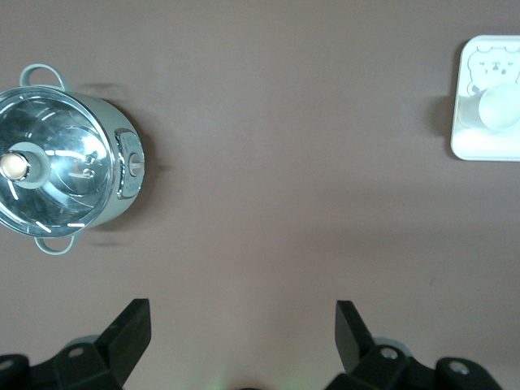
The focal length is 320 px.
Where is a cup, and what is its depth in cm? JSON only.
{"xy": [498, 107], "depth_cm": 51.1}
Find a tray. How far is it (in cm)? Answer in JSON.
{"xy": [471, 146], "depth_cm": 58.9}
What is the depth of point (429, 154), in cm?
60.5
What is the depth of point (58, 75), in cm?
49.5
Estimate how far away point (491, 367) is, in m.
0.67
